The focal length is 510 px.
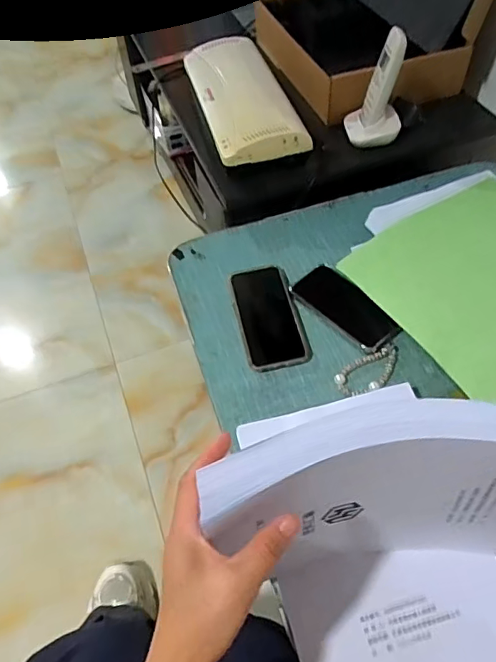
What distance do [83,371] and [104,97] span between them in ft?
4.244

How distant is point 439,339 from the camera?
65.7 cm

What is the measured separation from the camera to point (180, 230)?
4.829ft

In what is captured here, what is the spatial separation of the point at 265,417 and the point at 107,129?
173.7 centimetres

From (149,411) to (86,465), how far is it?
21.2 centimetres

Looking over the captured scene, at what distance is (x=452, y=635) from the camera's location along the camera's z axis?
18.02 inches

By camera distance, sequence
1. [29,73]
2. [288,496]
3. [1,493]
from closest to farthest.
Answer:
[288,496] → [1,493] → [29,73]

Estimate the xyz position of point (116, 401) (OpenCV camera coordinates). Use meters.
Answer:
(-0.294, 0.158, 1.147)

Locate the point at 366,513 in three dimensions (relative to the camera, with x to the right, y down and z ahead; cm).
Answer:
(11.7, 18.1, 50.7)

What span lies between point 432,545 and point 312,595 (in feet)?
0.417

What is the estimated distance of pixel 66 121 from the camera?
6.711 ft

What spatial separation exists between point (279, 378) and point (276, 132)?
38.4cm

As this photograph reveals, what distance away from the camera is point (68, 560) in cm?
100.4

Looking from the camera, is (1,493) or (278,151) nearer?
(278,151)

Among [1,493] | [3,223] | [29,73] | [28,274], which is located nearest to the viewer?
[1,493]

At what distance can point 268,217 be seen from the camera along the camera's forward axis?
0.829 meters

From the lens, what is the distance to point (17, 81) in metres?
2.042

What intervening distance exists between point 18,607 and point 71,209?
1.101 metres

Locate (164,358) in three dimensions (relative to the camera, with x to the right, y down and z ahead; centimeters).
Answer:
(-21.6, 7.1, 131.3)

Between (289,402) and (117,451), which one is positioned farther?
(117,451)

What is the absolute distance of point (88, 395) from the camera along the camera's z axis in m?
1.131

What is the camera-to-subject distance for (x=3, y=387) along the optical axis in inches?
47.66

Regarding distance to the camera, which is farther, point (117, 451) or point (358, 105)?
point (117, 451)
